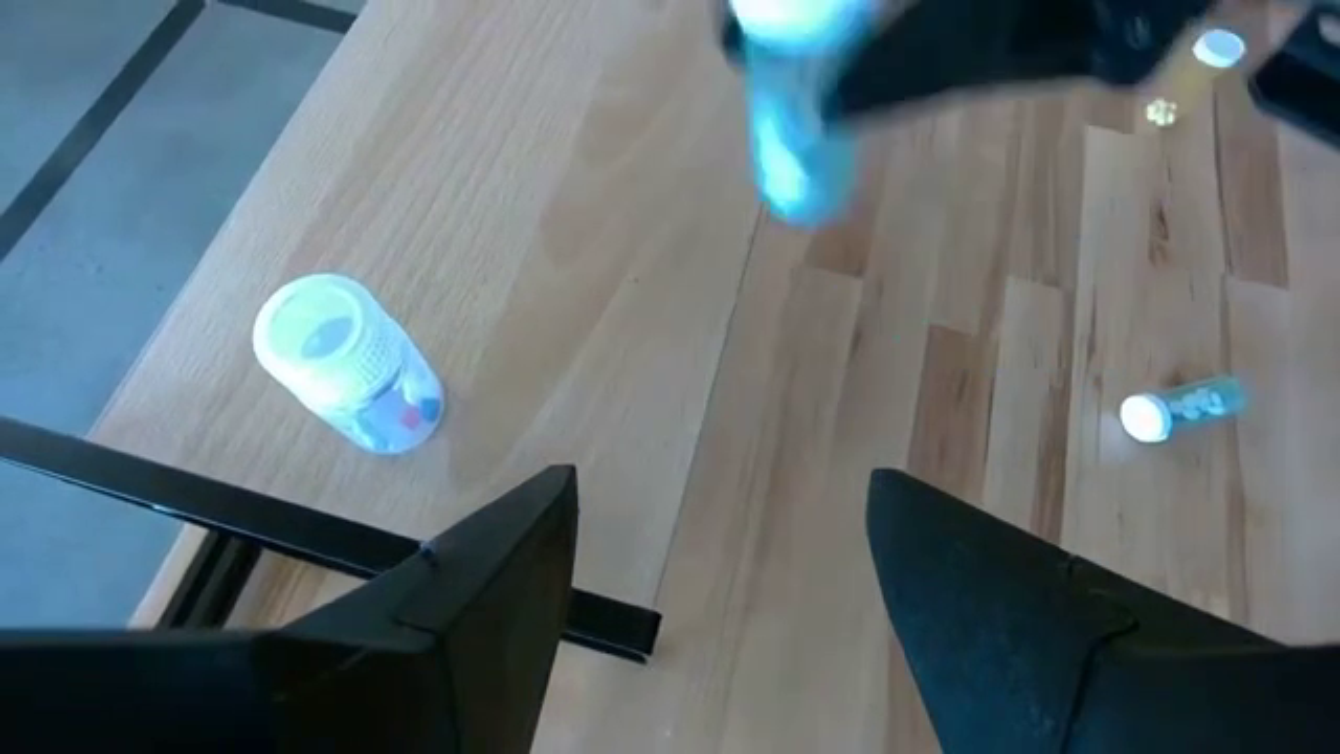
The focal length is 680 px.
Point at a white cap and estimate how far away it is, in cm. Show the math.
Position in the image: (327, 344)
Edges: (278, 292), (377, 391)
Size in the image = √((377 - 278)² + (391 - 292)²) = 140 px
Physical size ≈ 3.3 cm
Depth = focal length · physical size / size in the image = 680 · 3.3 / 140 = 16.0 cm
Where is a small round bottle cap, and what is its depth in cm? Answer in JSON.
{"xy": [1221, 49], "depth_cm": 42.8}
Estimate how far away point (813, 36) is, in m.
0.117
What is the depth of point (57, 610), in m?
1.089
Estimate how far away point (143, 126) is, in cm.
145.5
